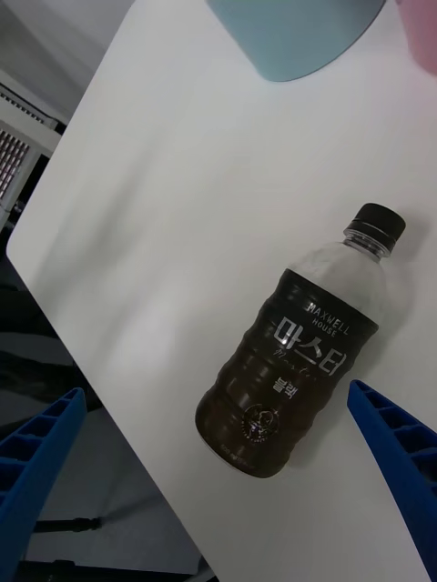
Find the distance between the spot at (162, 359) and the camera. Roughly 36.7 cm from the viewpoint.
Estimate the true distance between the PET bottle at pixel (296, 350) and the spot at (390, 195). Best guess: 14.9 cm.
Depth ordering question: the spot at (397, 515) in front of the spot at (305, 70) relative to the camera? yes
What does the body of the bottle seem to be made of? Clear plastic
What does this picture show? A dark-labelled plastic drink bottle lies on a white tabletop between two blue gripper fingers, with a teal container and a pink object at the top edge.
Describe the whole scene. A Maxwell House bottle with a black cap and Korean lettering lies on its side on a white table. Part of a teal container and a bit of a pink object show at the top, and blue gripper fingers reach in from the left and right. Past the table's edge, the floor and some dark and metallic items are dimly visible.
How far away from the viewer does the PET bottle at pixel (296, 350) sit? Close to 20.7 cm.
